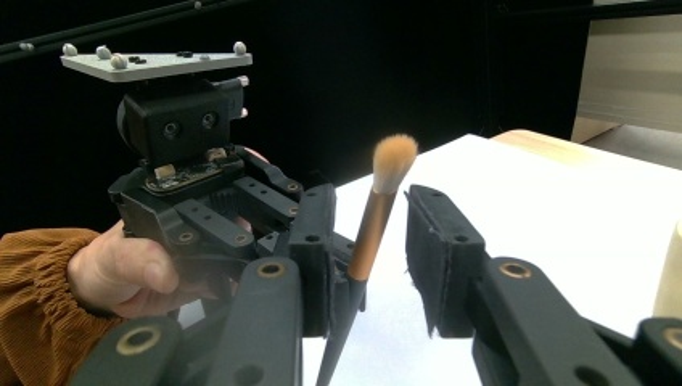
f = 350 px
From where the picture was taken, pixel (322,41) is about 45 in away.
Pixel (473,57) is farther from the camera than pixel (473,274) by 51 in.
The offset in depth of pixel (603,316) relative to the brush located at (378,217) is 7 in.
In this photo, of pixel (626,219) and pixel (349,225), the one closer to the camera is pixel (626,219).
